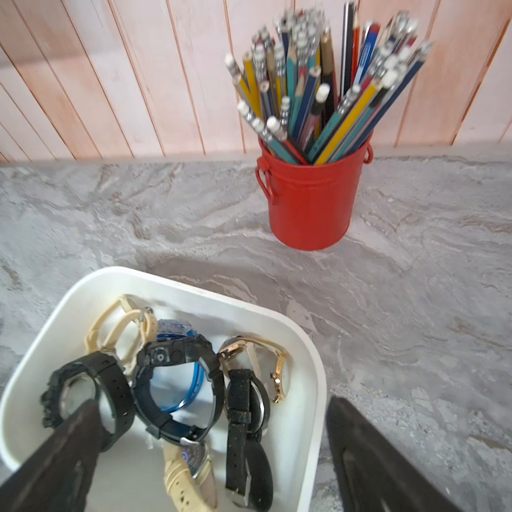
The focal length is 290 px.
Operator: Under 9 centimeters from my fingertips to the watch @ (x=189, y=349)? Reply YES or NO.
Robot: NO
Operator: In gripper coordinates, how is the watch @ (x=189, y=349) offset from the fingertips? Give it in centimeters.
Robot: You'd move 2.3 centimeters left, 7.5 centimeters down and 10.7 centimeters forward.
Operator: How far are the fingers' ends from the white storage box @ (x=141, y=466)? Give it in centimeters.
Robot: 20.4 centimeters away.
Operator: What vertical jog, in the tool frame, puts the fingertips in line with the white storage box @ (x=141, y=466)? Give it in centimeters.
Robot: Move 17.6 centimeters down.
